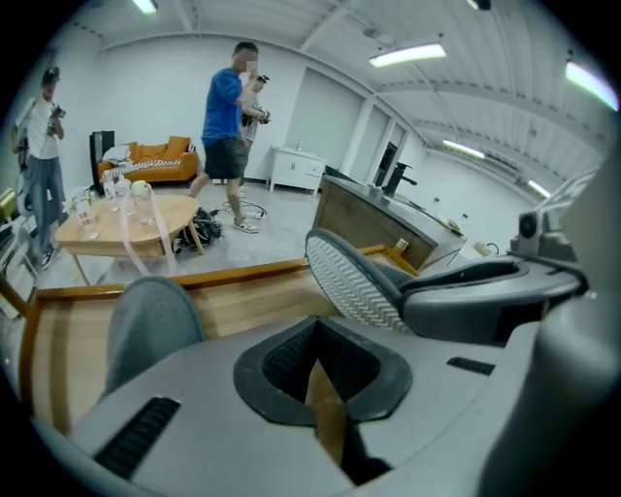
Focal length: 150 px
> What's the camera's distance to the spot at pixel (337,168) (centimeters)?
Approximately 336.3 centimeters.
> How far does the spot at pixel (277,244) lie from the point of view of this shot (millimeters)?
Approximately 1360 millimeters.
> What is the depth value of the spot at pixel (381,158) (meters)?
Approximately 3.514 meters.
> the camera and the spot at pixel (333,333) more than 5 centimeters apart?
Yep.
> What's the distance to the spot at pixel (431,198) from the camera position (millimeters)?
Approximately 3829 millimeters.
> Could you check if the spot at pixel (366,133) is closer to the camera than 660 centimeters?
Yep.
